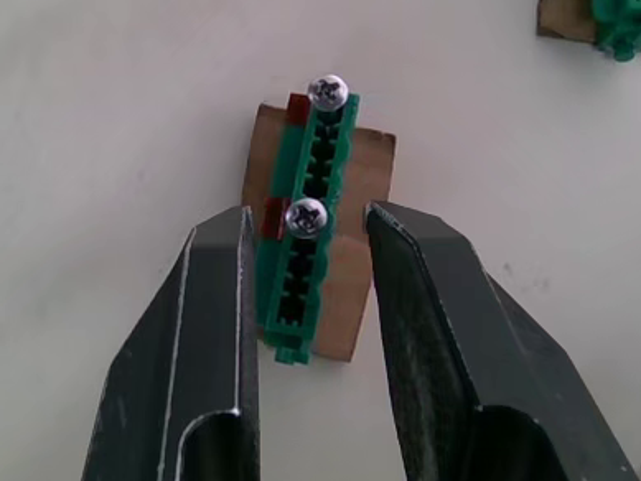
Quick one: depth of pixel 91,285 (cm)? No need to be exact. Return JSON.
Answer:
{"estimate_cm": 11}
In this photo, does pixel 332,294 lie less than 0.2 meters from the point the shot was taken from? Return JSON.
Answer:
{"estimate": true}
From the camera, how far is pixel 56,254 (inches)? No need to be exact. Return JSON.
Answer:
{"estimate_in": 4}
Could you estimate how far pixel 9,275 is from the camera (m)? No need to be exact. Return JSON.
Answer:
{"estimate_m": 0.11}
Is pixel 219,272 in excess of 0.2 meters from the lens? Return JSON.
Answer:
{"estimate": false}
